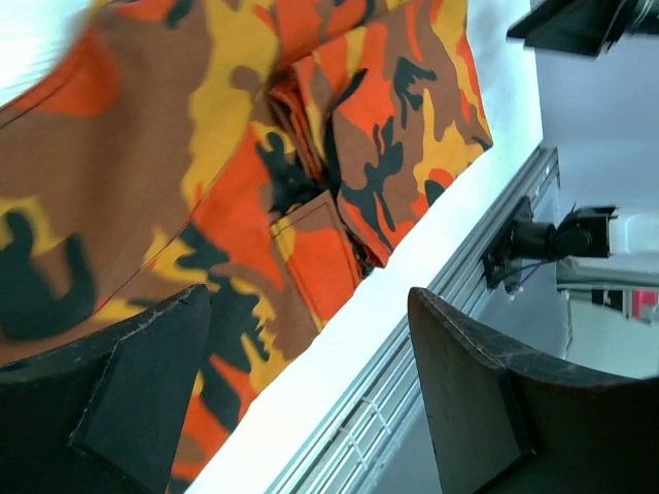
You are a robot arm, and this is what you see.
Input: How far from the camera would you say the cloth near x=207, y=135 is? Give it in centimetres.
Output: 24.1 centimetres.
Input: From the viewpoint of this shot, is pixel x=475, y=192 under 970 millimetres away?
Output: Yes.
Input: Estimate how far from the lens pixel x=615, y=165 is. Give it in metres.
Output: 0.786 metres.
